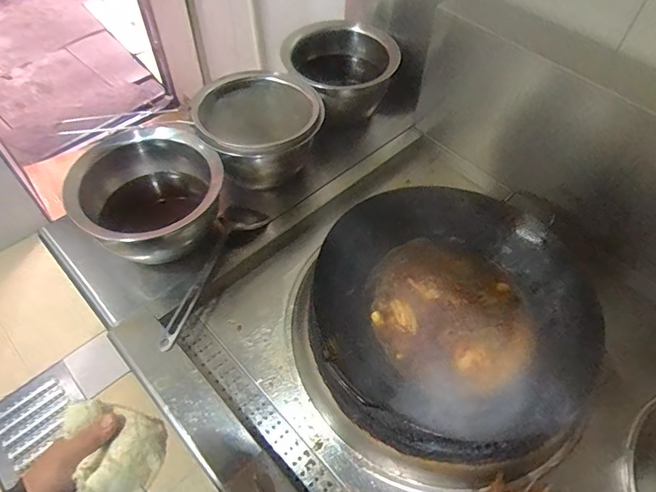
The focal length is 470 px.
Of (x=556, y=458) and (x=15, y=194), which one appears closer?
(x=556, y=458)

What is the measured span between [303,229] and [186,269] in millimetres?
245

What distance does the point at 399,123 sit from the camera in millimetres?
1098

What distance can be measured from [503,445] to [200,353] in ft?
1.648

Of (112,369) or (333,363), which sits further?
(112,369)

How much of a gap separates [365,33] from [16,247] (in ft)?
4.535

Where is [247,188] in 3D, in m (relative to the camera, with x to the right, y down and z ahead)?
(-0.163, -0.116, 0.953)

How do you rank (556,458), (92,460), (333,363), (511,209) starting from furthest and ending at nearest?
(511,209) > (556,458) > (333,363) > (92,460)

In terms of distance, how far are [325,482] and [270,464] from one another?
95 millimetres

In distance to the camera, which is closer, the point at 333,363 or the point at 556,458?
the point at 333,363

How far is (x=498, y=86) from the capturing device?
3.454 ft

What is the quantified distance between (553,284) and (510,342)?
0.413ft

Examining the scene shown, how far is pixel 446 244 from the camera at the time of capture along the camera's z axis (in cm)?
85.0

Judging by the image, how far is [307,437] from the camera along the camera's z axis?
747 millimetres

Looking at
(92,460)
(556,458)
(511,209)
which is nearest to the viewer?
(92,460)

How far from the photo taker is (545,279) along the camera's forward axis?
0.788 meters

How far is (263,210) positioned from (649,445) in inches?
31.51

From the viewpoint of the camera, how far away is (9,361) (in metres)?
1.514

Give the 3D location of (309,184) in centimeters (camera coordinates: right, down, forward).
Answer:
(-3.8, -12.9, 98.0)

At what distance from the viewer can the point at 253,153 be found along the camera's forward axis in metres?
0.865

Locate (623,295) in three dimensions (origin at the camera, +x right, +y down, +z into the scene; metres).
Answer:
(0.623, 0.104, 0.989)

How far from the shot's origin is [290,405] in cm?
77.3

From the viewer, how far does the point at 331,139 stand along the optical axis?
1.030 m
